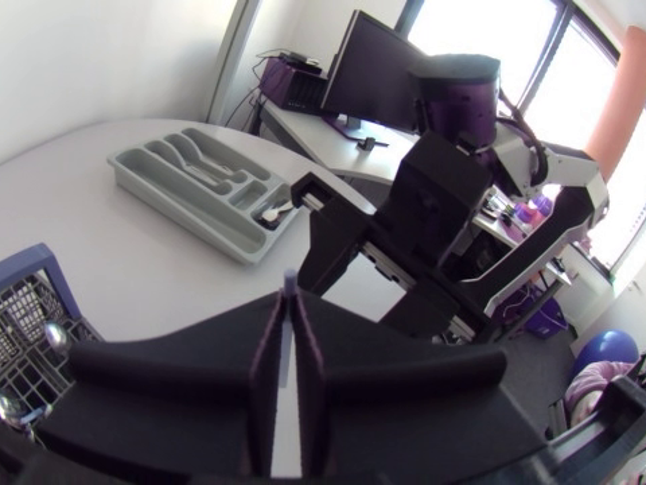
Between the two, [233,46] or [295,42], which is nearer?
[233,46]

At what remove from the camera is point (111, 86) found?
2.027 ft

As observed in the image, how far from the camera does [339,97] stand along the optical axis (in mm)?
1164

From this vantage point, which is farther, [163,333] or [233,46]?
[233,46]

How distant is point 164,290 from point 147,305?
0.127 ft

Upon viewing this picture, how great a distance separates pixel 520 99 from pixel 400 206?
2.47 metres

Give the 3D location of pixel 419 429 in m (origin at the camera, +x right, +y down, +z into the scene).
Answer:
(0.014, 0.025, 0.034)

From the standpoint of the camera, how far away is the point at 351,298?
56.2 centimetres

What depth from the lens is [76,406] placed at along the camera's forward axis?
2.8 cm

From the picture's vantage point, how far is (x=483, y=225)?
1.30 metres

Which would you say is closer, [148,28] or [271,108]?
[148,28]

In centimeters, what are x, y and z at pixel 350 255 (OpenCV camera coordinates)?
(1.6, 0.8, 17.9)

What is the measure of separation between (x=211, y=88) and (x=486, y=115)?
89.9 centimetres

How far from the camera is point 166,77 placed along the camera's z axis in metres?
0.83

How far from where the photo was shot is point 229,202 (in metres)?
0.56

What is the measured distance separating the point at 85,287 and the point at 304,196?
0.35m

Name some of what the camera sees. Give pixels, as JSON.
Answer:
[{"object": "grey drawer tray", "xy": [206, 182]}, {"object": "blue strip", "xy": [290, 336]}]

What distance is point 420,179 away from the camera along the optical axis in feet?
0.45
